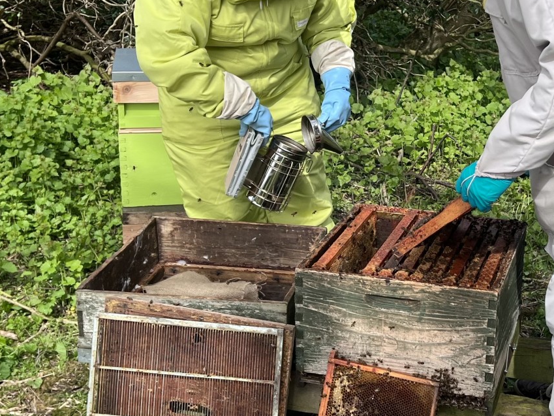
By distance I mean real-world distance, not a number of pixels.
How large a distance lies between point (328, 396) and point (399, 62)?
477 centimetres

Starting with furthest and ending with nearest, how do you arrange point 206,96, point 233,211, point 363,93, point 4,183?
point 363,93
point 4,183
point 233,211
point 206,96

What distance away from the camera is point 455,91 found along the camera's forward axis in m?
5.91

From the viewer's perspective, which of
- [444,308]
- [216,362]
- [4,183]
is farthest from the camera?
[4,183]

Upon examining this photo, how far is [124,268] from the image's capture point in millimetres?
3078

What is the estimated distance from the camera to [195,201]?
144 inches

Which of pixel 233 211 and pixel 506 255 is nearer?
pixel 506 255

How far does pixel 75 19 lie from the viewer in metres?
6.83

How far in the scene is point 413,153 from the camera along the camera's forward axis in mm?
5039

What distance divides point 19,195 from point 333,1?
207cm

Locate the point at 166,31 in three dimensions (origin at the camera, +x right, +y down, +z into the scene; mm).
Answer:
(-403, -658, 3004)

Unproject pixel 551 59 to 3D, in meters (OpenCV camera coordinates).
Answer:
(0.64, -0.35, 1.76)

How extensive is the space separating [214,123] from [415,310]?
4.99ft

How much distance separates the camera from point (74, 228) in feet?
14.2

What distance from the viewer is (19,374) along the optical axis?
11.2 ft

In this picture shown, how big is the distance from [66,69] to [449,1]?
11.3 ft

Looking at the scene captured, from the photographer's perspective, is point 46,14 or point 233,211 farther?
point 46,14

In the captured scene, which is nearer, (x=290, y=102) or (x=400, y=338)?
(x=400, y=338)

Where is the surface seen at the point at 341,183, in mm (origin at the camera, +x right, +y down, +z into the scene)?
(399, -152, 4813)

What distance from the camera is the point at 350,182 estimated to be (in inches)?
192

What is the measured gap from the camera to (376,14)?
7120 mm

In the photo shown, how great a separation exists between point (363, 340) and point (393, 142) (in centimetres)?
298

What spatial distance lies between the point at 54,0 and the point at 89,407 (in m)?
4.89
